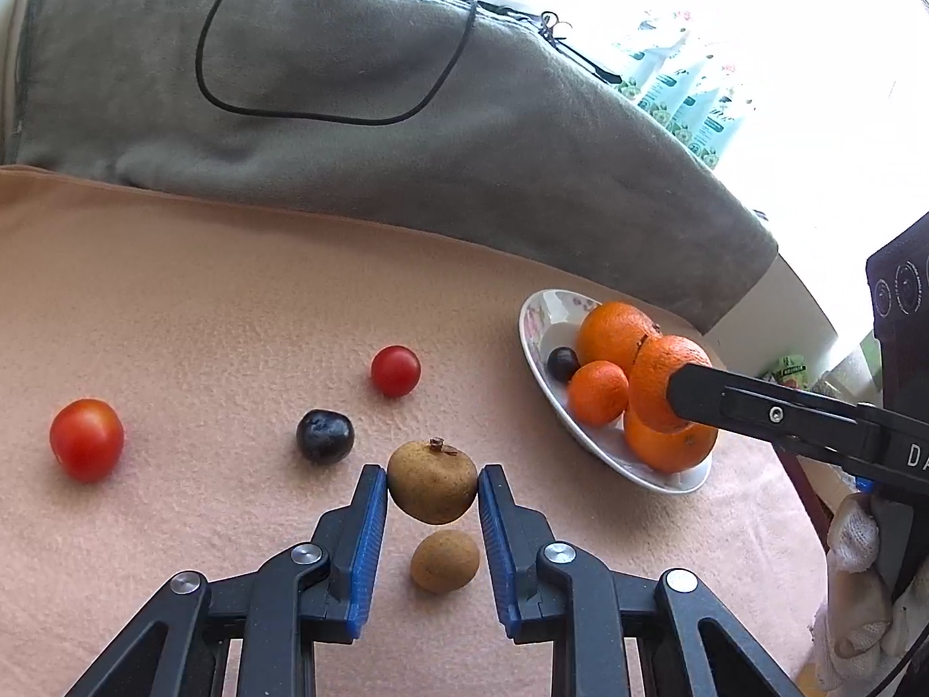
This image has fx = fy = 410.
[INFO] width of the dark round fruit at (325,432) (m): 0.023
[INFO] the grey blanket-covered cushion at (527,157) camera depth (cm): 25.3
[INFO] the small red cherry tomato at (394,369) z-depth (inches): 7.5
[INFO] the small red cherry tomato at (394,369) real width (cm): 2.4
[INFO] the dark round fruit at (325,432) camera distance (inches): 6.0
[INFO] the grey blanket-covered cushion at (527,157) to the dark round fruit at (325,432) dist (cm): 22.9
